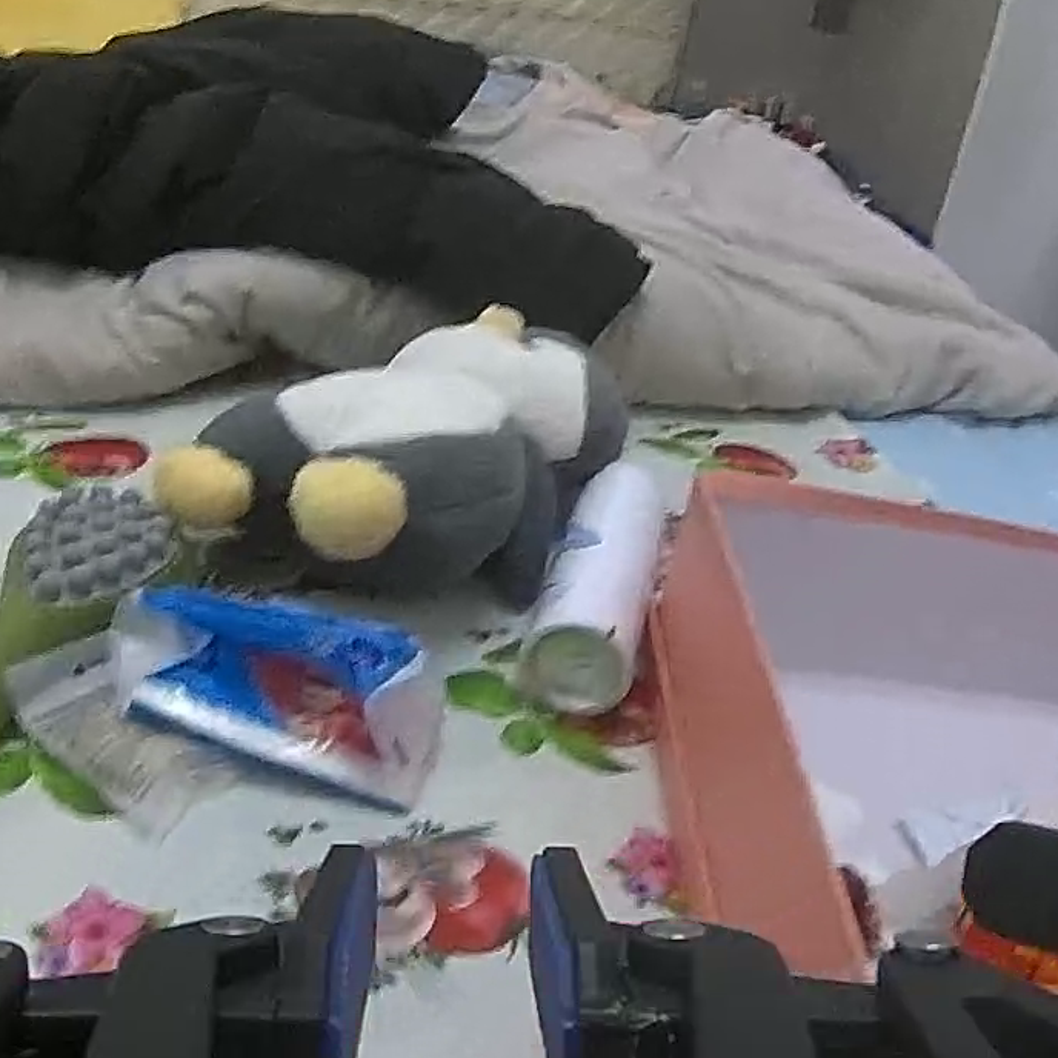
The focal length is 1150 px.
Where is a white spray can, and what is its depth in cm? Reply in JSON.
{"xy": [597, 597], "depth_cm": 60.1}
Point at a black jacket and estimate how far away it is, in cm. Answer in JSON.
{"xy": [182, 151], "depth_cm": 80.2}
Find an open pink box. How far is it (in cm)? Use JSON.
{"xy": [966, 705], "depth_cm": 65.7}
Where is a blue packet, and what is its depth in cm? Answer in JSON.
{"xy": [289, 697], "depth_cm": 53.5}
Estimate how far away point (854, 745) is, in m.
0.609
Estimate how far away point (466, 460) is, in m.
0.599
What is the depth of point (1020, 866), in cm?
17.2
